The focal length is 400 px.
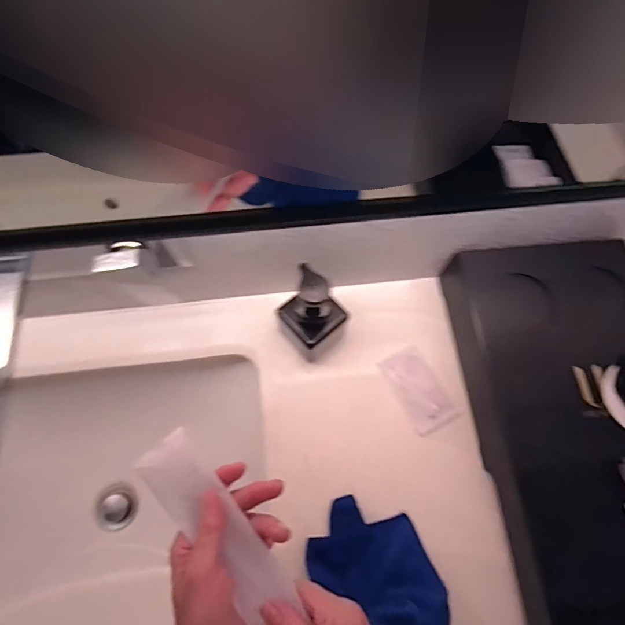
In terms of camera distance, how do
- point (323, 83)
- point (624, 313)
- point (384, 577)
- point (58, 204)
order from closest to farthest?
point (384, 577), point (624, 313), point (323, 83), point (58, 204)

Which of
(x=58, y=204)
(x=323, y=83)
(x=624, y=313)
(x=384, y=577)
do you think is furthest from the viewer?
(x=58, y=204)

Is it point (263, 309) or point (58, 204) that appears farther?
point (58, 204)

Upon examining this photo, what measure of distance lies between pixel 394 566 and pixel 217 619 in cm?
22.9

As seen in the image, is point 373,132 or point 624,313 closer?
point 624,313

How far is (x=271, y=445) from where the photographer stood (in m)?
0.49

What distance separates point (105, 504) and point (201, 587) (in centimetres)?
42.1

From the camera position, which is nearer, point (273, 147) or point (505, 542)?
point (505, 542)

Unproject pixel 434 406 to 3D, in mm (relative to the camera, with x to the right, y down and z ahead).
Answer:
(155, 119, 502)

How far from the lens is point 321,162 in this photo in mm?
617

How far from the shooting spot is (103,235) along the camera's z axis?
0.21 m

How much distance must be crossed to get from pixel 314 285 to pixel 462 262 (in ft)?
0.71

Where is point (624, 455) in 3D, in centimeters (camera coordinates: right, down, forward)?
(35.5, 16.2, 45.1)

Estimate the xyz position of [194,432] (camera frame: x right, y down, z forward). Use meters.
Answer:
(-0.168, 0.170, 0.565)

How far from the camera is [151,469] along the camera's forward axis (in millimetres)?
310

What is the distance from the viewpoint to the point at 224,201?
415 millimetres

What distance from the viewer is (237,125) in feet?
1.65

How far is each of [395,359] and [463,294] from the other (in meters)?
0.12

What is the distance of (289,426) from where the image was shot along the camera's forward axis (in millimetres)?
503

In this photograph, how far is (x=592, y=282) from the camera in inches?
19.56

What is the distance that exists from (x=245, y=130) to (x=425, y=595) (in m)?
0.57

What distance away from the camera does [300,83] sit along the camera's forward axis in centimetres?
55.7

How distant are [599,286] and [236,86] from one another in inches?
20.29
